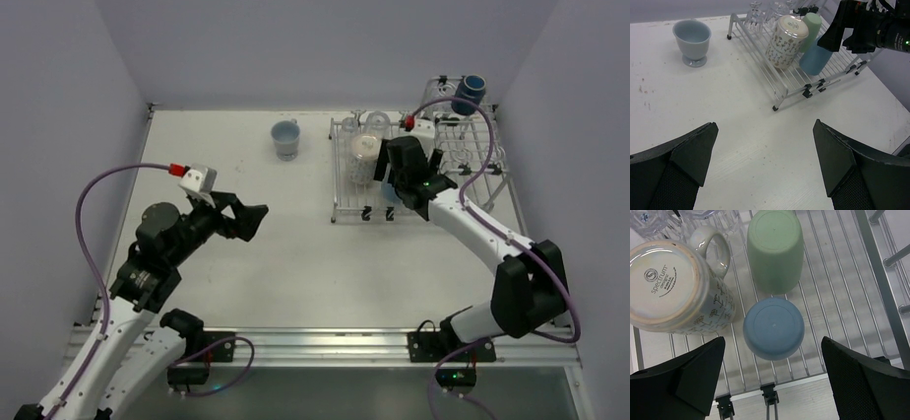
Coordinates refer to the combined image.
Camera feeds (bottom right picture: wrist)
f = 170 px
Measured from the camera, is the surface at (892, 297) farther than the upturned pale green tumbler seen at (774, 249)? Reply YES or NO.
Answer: NO
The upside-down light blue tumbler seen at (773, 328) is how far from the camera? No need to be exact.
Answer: approx. 15 cm
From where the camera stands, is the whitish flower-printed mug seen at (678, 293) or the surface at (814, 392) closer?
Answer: the whitish flower-printed mug seen at (678, 293)
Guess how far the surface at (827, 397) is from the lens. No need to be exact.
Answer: approx. 29 cm
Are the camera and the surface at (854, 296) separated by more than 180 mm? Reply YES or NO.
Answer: YES
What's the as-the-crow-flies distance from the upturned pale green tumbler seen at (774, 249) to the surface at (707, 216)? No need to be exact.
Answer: approx. 10 cm
